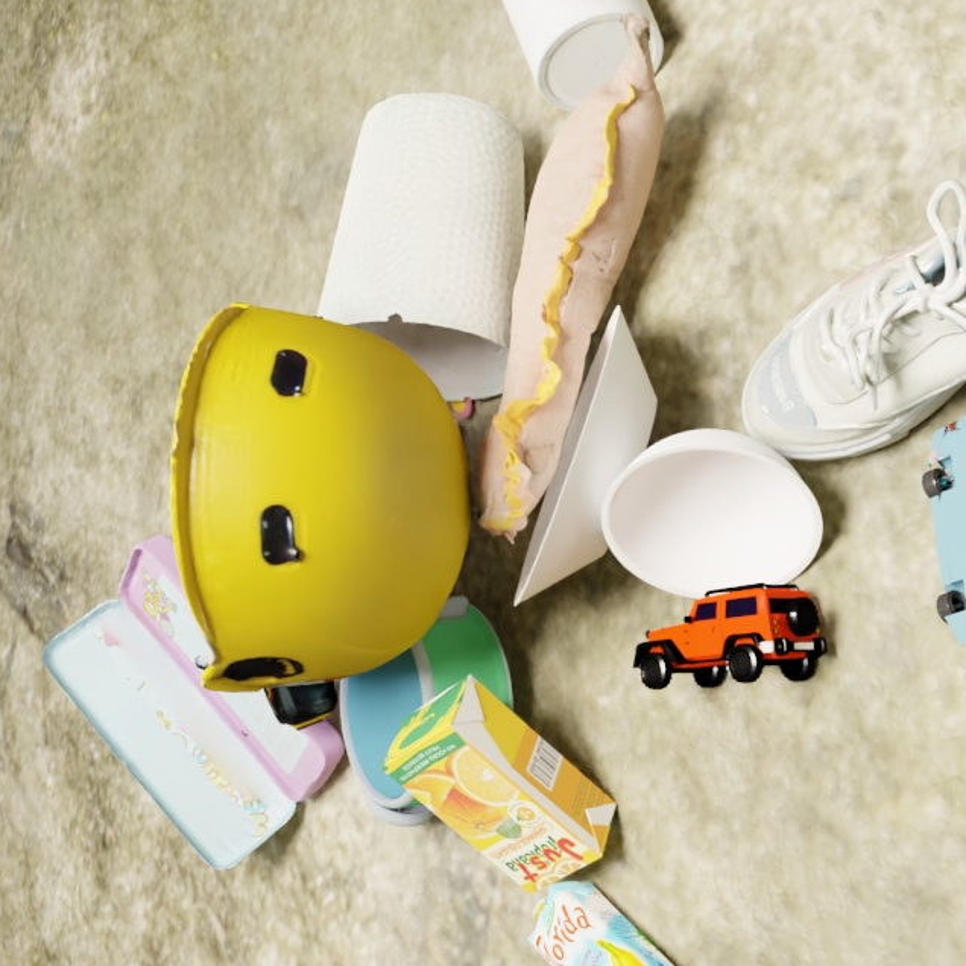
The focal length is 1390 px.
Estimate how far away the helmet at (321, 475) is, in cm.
74.5
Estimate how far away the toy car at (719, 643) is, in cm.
71.0
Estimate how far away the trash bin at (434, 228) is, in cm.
88.3
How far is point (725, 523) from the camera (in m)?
0.691
